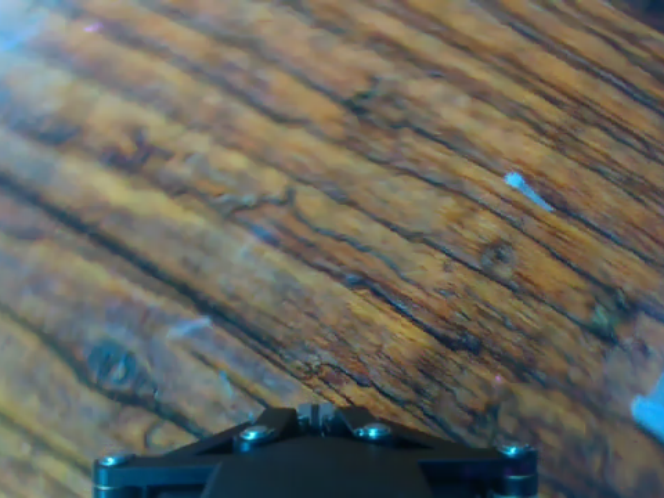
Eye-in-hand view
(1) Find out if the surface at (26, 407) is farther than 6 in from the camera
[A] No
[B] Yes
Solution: B
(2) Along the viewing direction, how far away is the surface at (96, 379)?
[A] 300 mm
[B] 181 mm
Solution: A
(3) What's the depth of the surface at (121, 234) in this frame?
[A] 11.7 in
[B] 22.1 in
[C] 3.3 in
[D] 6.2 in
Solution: A
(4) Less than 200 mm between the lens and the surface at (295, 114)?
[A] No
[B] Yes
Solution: A
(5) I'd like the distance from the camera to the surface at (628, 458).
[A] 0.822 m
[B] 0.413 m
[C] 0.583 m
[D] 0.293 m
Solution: D
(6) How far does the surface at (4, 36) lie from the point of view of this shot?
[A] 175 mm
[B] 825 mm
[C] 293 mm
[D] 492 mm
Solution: C
